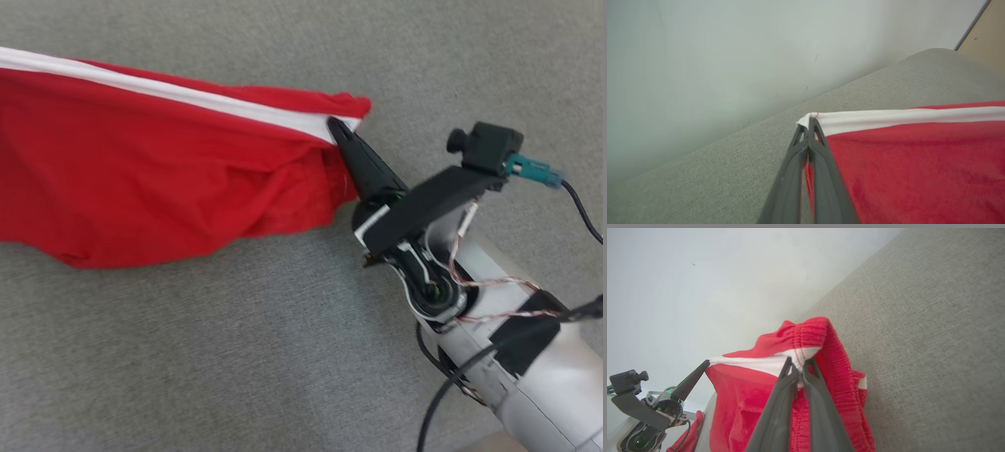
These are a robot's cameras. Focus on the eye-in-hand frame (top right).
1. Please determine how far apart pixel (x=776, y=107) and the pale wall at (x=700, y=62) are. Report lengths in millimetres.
approx. 198 mm
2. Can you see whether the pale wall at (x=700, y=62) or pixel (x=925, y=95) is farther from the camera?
pixel (x=925, y=95)
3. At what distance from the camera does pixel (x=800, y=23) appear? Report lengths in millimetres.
approx. 296 mm
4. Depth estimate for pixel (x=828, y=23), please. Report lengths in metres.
approx. 0.330 m
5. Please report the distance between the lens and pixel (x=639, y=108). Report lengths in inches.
approx. 8.9 in
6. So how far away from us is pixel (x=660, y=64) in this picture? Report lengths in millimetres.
approx. 211 mm
